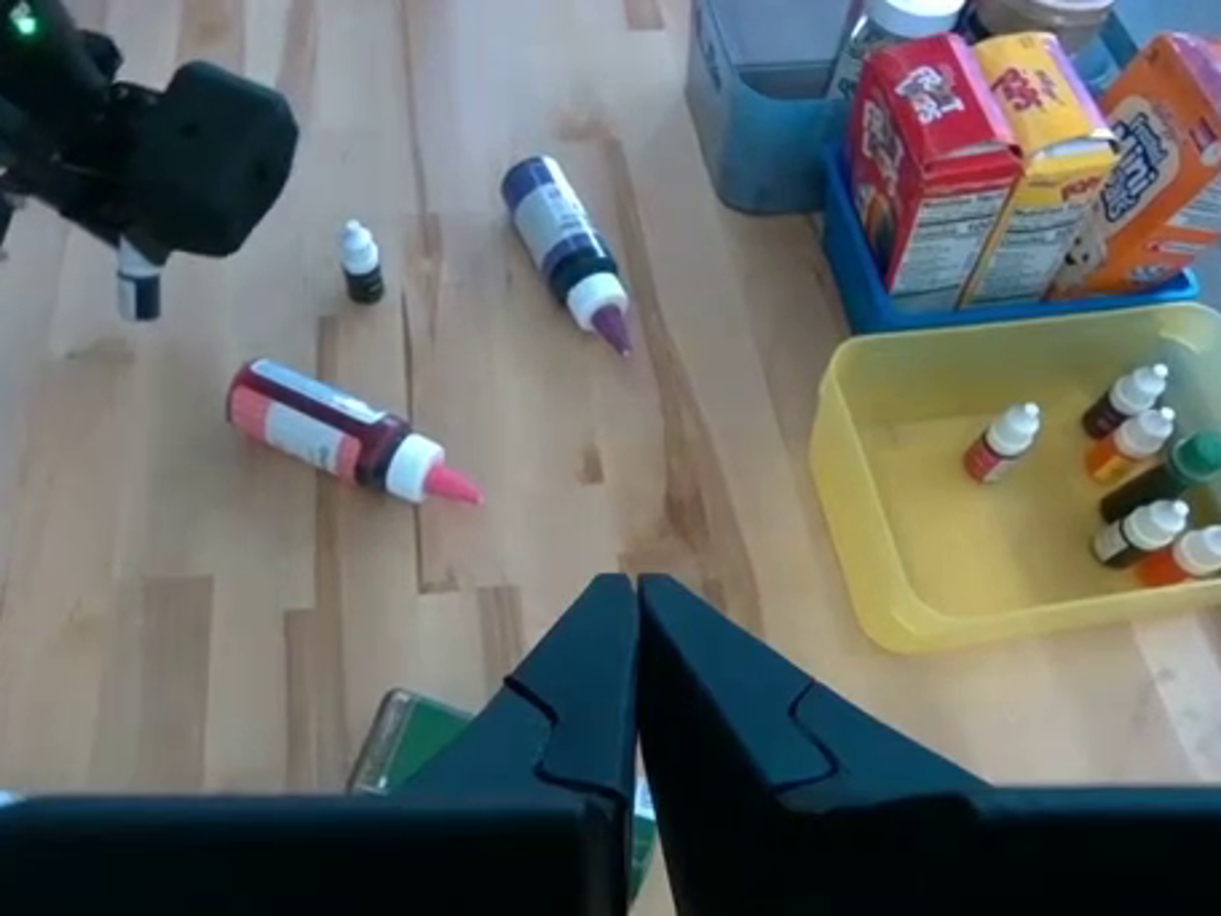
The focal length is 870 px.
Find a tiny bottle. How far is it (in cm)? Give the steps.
Location: (997, 448)
Endpoints: (971, 476), (1037, 409)
Apparent size = sqrt((1037 - 971)^2 + (476 - 409)^2) = 94 px
Actual size: about 4.2 cm
Depth = focal length * actual size / apparent size = 870 * 4.2 / 94 = 38.9 cm
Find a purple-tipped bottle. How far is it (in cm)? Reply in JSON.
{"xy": [552, 220], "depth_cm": 43.2}
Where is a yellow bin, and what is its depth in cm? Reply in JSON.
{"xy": [967, 569], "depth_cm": 38.7}
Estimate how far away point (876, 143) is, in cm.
37.1
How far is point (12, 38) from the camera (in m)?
0.256
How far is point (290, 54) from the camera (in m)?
0.526
